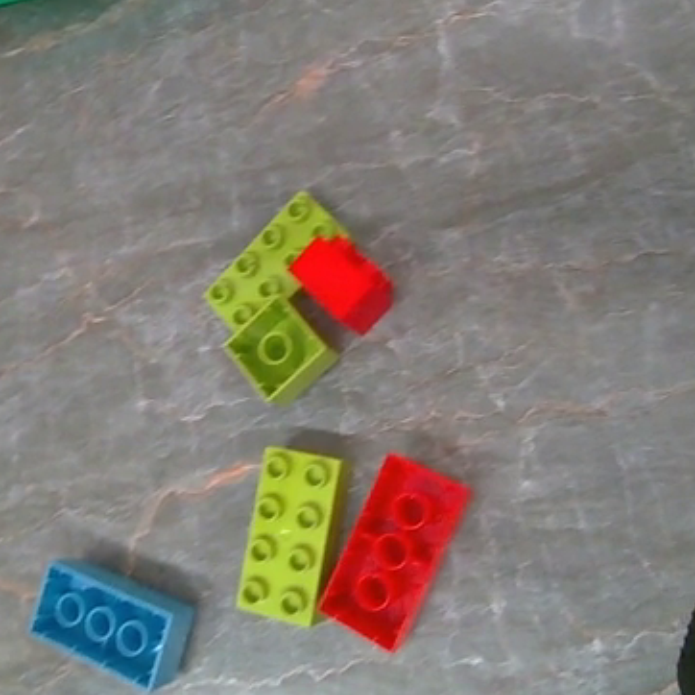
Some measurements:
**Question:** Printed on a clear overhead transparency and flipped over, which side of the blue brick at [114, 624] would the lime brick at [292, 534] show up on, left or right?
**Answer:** left

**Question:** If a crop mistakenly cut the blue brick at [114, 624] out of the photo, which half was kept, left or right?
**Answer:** right

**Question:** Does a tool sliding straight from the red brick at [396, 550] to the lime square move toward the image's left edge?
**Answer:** yes

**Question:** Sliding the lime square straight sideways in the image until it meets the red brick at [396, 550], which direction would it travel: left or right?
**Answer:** right

